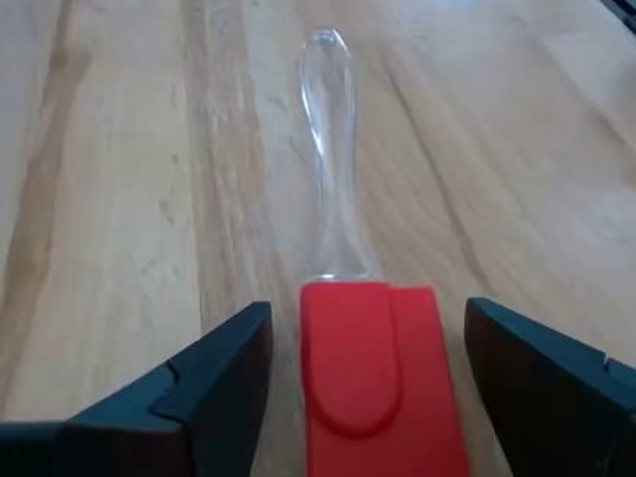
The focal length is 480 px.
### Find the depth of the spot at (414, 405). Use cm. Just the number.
9.5

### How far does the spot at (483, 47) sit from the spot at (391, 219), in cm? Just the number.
9.7

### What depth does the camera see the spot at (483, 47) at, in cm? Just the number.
18.4

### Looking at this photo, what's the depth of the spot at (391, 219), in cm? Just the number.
13.3

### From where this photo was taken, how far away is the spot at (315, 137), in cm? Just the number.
15.0

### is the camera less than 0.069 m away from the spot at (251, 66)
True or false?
False.

